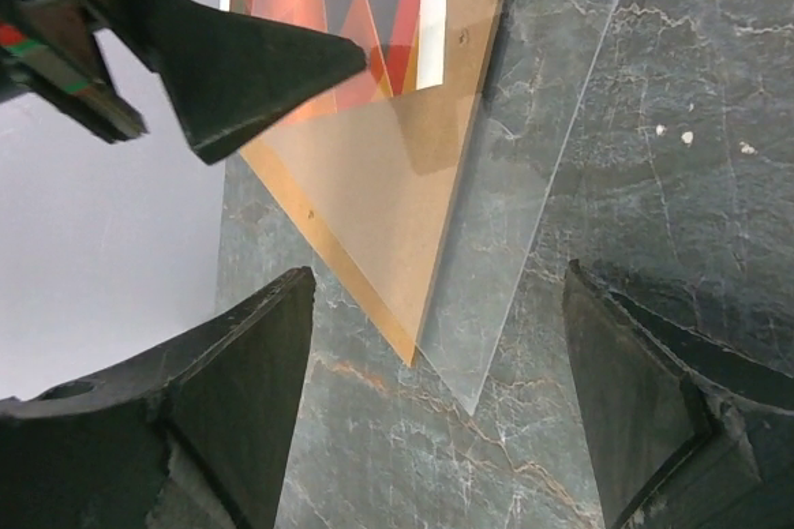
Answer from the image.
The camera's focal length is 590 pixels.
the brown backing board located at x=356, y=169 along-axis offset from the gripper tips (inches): 3.5
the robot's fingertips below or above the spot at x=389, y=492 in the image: above
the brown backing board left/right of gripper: left
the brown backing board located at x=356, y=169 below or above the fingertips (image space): above
